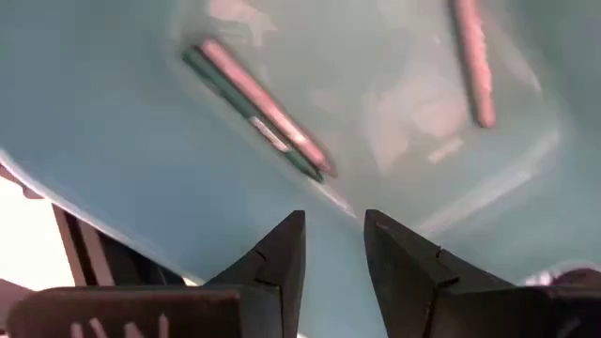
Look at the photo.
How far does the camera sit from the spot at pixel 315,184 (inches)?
6.6 in
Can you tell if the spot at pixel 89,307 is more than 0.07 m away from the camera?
nope
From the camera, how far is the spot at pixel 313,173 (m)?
0.164 m
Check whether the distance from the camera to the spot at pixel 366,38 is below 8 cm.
nope
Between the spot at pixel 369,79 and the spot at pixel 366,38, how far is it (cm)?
1.8 cm
